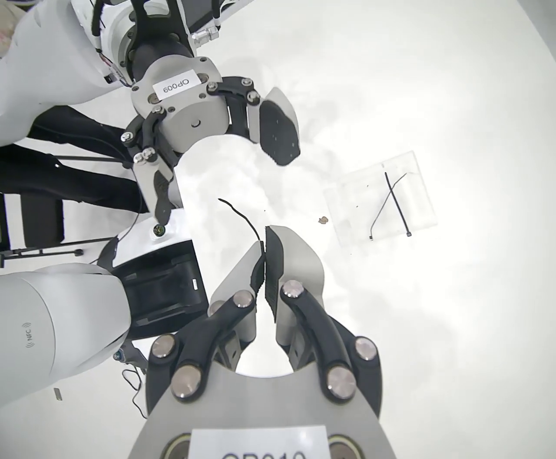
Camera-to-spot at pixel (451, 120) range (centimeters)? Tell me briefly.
26.3 cm from the camera.
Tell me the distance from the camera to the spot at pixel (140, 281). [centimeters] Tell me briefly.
72.0 cm, roughly.
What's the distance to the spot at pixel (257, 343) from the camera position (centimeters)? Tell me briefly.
34.3 cm.
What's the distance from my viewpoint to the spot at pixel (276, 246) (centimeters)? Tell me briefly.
Somewhere near 10.5 cm.
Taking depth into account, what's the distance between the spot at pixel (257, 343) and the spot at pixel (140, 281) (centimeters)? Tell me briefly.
~58.1 cm
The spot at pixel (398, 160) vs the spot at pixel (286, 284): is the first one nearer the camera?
no
